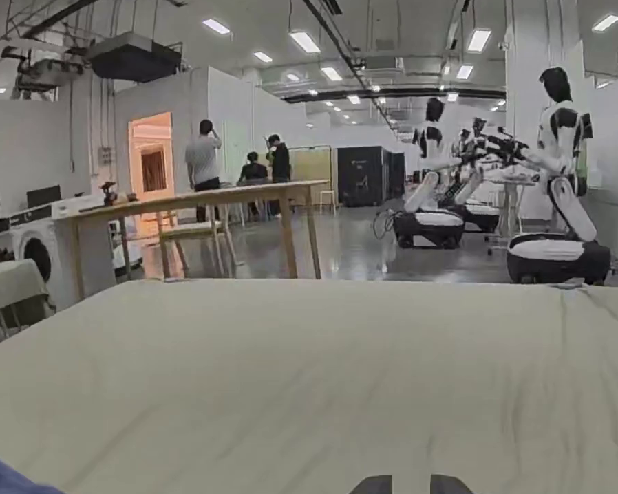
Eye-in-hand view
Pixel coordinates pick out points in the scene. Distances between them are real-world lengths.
The spot at pixel (221,113) lies at a distance from the spot at pixel (135,209) of about 5.68 meters.
The estimated distance from the spot at pixel (303,427) to the spot at pixel (292,92) is 8.83 meters.
Between the spot at pixel (303,427) and the spot at pixel (292,92), the one that comes first in depth is the spot at pixel (303,427).
In camera coordinates, the spot at pixel (550,93) has a depth of 2.17 meters.
